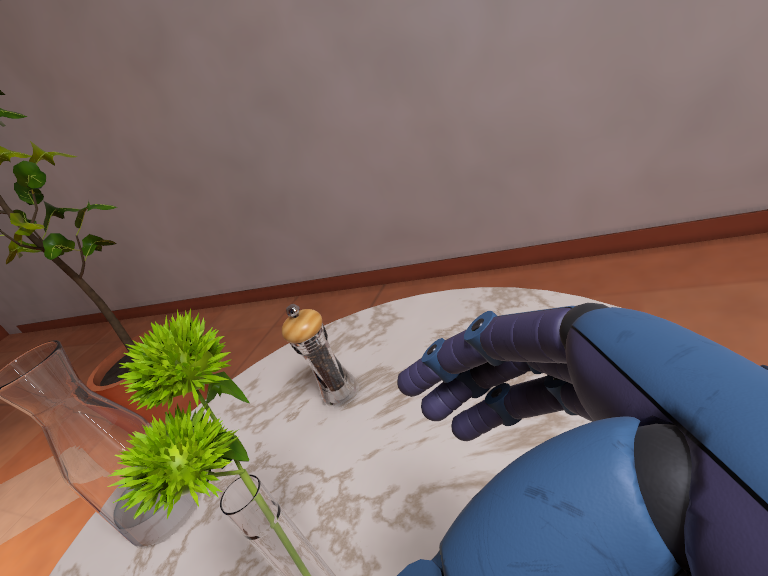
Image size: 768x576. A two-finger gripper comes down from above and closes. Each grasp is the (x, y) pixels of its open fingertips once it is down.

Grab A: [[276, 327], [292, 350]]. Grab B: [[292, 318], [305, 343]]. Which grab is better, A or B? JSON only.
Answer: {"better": "B", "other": "slips"}

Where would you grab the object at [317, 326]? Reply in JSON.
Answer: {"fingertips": [[275, 334], [329, 322]]}

